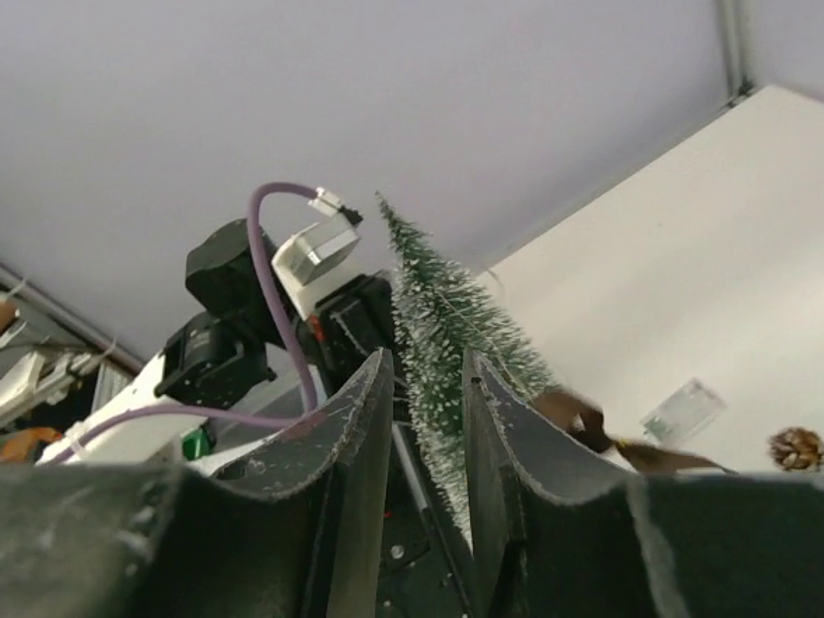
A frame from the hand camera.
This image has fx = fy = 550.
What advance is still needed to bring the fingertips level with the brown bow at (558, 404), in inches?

2.7in more.

